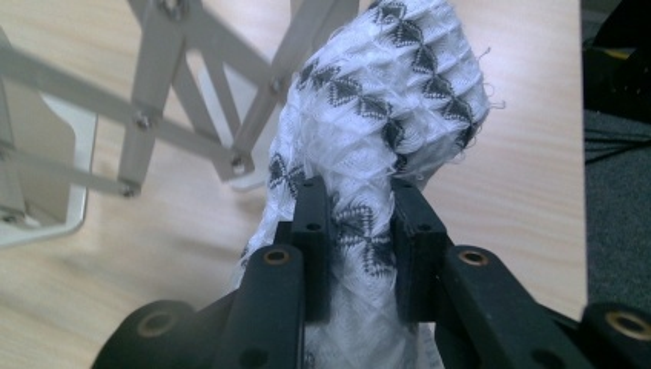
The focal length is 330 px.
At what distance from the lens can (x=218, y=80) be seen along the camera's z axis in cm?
15.0

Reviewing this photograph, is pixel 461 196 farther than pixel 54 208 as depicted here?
Yes

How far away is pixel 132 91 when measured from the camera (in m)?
0.138

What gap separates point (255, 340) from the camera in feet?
0.160

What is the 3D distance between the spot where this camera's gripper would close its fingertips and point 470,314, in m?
0.060

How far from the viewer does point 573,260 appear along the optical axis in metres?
0.223

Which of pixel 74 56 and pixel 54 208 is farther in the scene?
pixel 74 56

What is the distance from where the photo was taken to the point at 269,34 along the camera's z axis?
1.081ft

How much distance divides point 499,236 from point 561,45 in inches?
8.95

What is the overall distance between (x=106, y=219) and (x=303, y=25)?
0.636 ft

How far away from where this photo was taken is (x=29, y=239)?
22.4cm

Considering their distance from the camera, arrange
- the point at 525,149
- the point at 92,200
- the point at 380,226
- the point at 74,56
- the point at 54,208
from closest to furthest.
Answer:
the point at 380,226
the point at 54,208
the point at 92,200
the point at 525,149
the point at 74,56

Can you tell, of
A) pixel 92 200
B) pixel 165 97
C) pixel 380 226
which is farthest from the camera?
pixel 92 200

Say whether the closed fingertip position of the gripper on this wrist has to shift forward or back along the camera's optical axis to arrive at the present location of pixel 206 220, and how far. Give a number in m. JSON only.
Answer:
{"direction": "forward", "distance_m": 0.121}

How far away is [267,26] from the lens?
0.335m

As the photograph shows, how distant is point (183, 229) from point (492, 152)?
24.0 centimetres

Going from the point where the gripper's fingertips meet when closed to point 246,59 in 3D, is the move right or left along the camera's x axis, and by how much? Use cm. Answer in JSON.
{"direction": "left", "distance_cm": 4.3}

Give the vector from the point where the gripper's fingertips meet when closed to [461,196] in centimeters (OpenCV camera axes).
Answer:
(9.2, 0.2, 13.3)

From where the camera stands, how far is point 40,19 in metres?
0.337

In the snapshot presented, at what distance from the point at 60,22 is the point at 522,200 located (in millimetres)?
459

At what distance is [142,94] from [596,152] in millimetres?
1436

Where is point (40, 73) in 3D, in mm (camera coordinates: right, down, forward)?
(-100, -39, 117)

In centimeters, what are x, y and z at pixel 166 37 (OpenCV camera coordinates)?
(-5.9, -5.4, 12.3)

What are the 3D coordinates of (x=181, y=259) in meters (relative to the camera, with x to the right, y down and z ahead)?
(-0.095, 0.050, 0.220)

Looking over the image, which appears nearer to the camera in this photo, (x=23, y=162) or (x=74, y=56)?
(x=23, y=162)

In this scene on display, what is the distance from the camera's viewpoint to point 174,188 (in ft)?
0.805

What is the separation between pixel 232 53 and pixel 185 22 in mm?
23
